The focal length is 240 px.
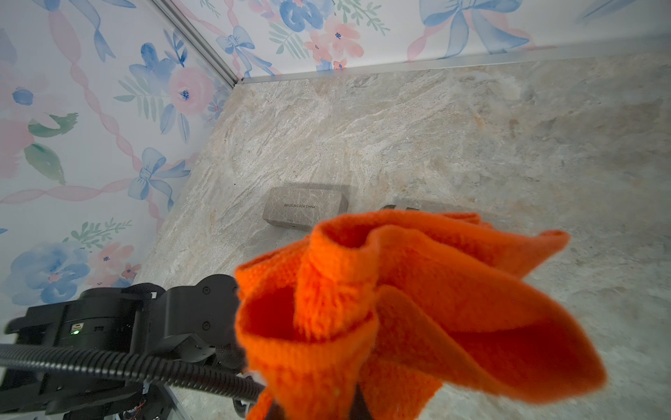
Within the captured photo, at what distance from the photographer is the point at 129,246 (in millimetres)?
671

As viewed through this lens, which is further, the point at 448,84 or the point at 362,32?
the point at 362,32

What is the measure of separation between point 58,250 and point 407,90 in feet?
2.789

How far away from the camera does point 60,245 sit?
0.556 metres

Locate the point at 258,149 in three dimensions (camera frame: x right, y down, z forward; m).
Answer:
(-0.158, -0.141, 0.589)

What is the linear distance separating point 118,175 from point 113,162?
3.2cm

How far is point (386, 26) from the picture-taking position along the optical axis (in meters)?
0.445

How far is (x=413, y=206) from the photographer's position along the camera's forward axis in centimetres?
36.2

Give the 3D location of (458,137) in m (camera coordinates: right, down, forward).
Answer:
(0.216, -0.106, 0.368)

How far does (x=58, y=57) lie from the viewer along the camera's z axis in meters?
0.499

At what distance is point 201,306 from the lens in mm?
197

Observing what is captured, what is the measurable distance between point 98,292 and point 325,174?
355 mm

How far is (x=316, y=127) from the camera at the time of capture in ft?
1.712

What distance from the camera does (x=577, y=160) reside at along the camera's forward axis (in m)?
0.290

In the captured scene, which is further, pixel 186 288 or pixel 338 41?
pixel 338 41

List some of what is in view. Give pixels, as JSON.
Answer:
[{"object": "cloth", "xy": [399, 309]}]

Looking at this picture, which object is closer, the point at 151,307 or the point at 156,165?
the point at 151,307

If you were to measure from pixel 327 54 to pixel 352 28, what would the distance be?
9.4 centimetres
